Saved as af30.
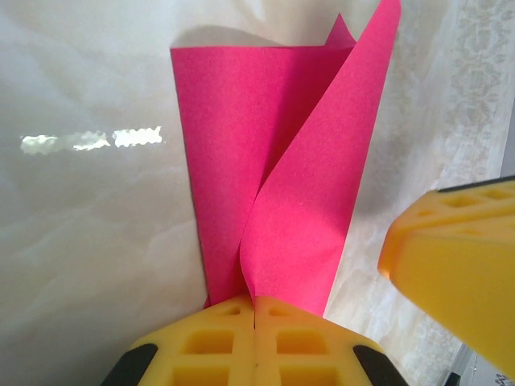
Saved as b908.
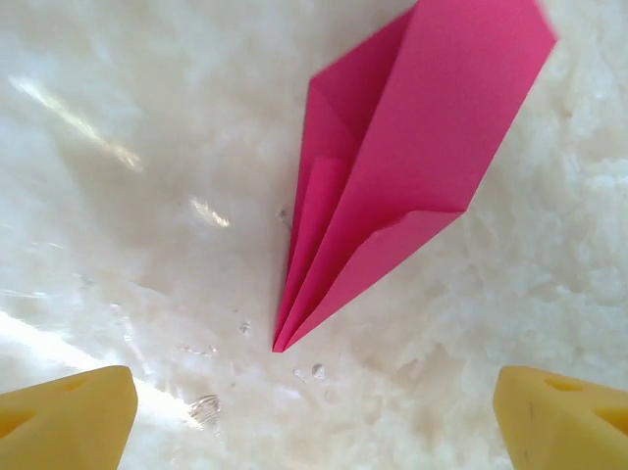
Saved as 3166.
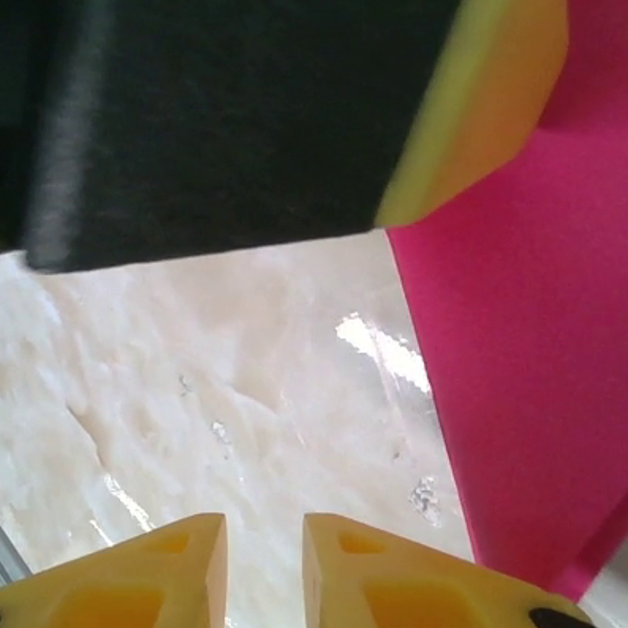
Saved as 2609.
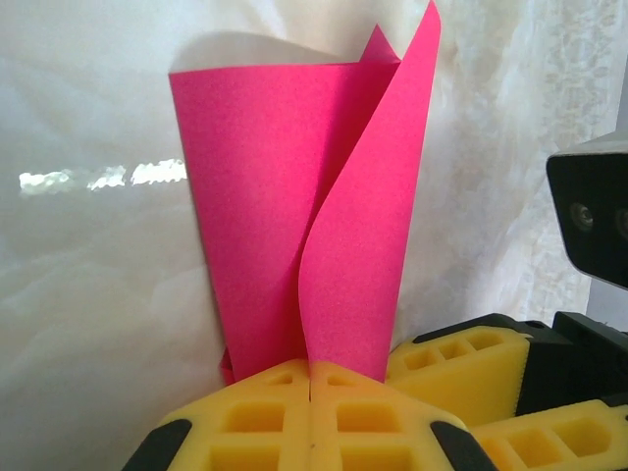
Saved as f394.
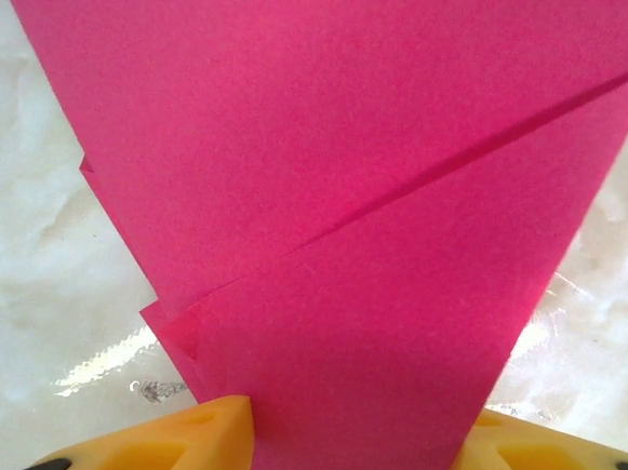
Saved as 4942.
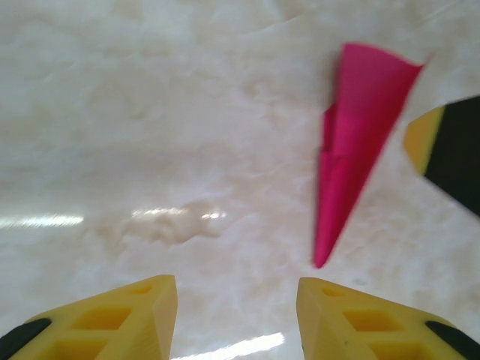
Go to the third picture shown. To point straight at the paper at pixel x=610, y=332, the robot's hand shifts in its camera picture up.
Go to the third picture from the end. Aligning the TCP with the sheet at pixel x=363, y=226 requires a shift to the right.
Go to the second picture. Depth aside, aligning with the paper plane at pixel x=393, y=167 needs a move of 4 centimetres right and 2 centimetres up.
